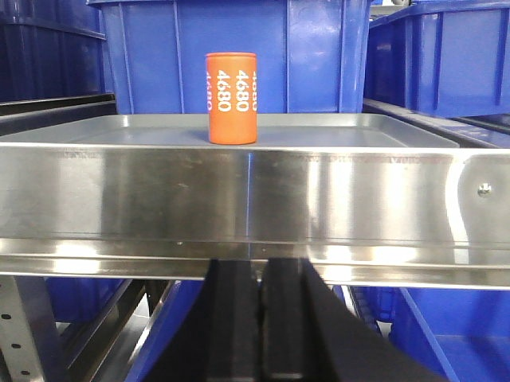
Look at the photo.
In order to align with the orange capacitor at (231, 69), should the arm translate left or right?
That's left.
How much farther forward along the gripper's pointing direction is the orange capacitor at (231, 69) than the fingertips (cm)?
Roughly 25.7 cm.
